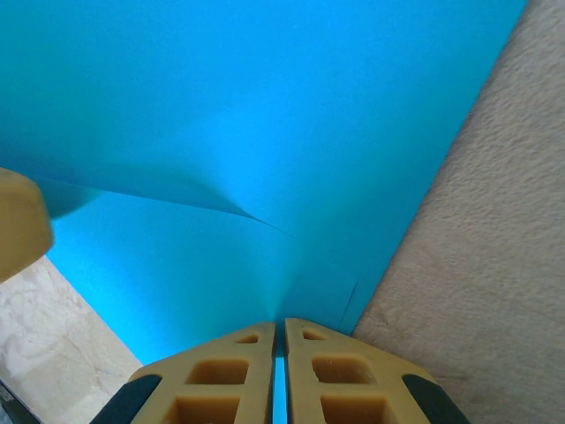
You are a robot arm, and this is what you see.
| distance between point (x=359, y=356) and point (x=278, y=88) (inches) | 2.2 |
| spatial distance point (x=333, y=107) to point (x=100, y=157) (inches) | 3.1 |
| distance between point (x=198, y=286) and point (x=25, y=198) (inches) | 2.1 |
